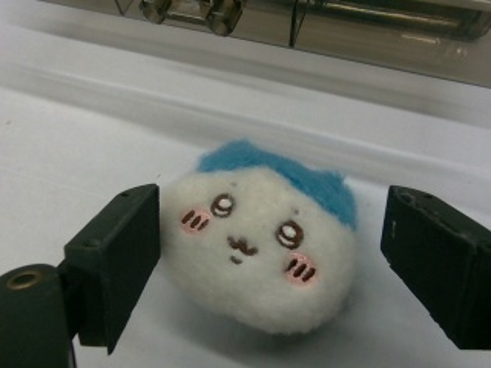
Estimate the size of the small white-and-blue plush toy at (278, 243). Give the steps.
Real span ≈ 5.7 cm
Edges: (161, 201), (353, 271)
Span in the image = √((353 − 161)² + (271 − 201)²) = 204 px
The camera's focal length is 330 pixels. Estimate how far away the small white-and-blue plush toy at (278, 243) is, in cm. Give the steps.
Distance from the camera = focal length × real span ÷ span in the image = 330 × 5.7 ÷ 204 = 9.2 cm
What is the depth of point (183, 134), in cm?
14.8
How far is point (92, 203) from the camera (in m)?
0.134
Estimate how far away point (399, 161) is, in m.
0.138
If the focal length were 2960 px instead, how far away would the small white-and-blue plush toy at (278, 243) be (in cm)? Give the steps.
Distance from the camera = focal length × real span ÷ span in the image = 2960 × 5.7 ÷ 204 = 82.7 cm
